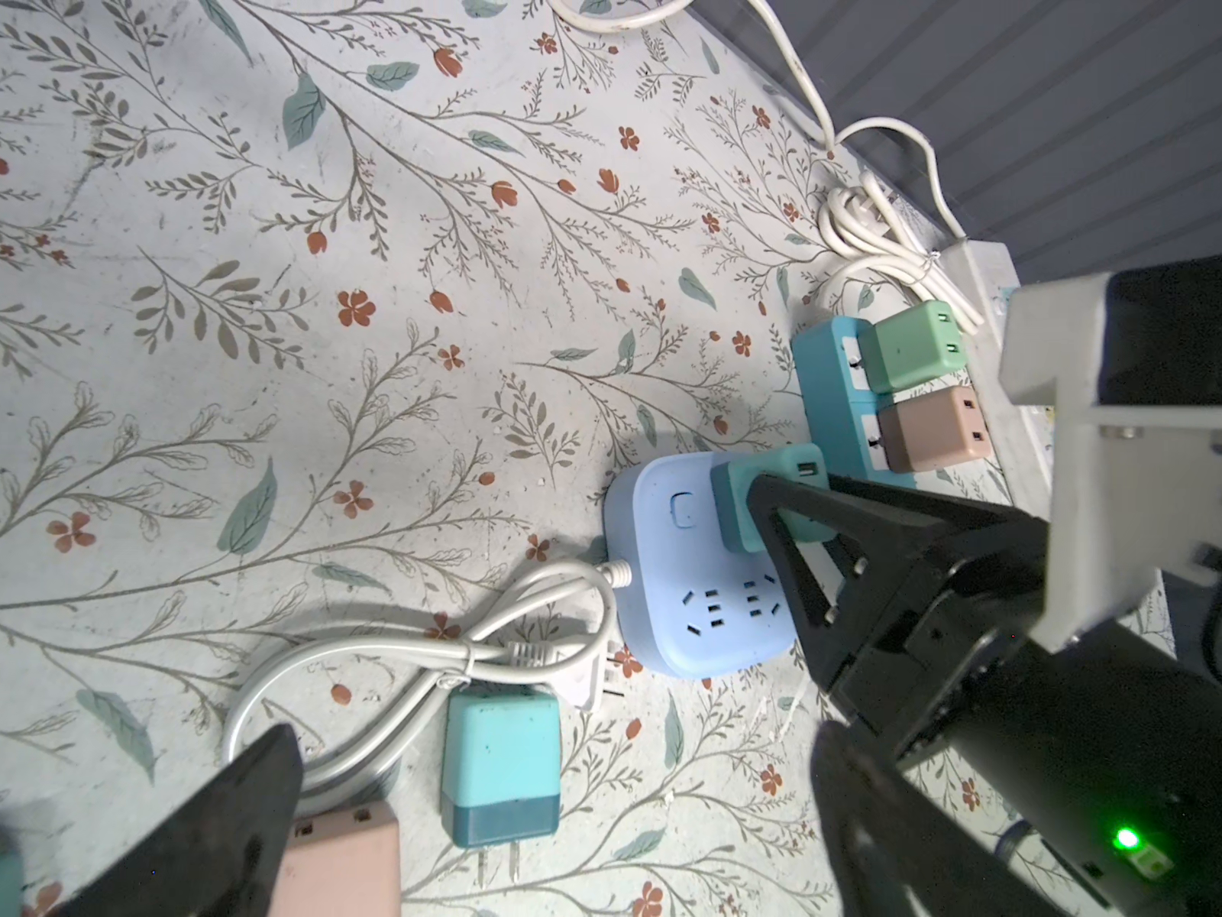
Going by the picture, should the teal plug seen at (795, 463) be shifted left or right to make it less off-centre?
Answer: left
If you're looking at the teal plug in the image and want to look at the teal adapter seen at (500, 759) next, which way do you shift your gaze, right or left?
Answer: left
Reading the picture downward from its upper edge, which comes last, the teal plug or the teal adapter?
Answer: the teal adapter
